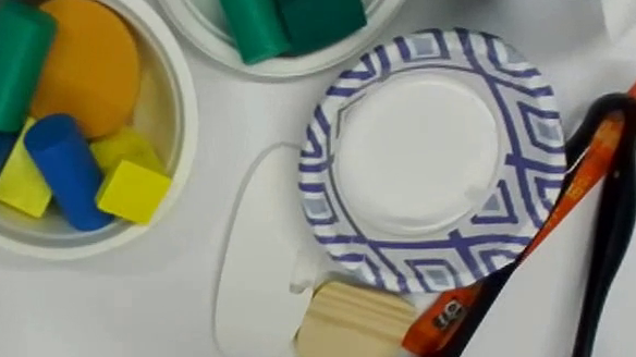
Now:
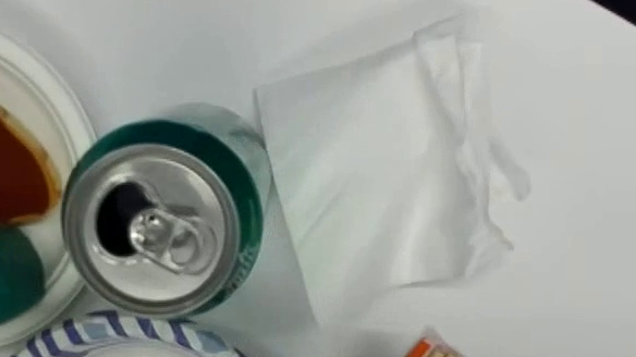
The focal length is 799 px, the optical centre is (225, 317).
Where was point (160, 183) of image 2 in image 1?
out of view
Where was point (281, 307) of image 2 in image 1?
[553, 34]
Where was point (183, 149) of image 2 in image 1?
out of view
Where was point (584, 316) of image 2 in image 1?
out of view
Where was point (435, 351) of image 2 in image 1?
out of view
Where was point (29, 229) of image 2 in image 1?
out of view
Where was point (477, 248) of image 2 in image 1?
out of view
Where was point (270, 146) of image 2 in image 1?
out of view
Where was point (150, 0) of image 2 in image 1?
out of view
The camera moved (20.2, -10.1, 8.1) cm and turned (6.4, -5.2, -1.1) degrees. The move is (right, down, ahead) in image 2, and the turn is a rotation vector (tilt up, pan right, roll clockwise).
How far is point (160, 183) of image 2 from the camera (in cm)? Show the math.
In image 1: out of view, so can't triangulate
Estimated depth ≈ 24.0 cm
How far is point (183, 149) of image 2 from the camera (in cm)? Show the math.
In image 1: out of view, so can't triangulate
Estimated depth ≈ 23.7 cm
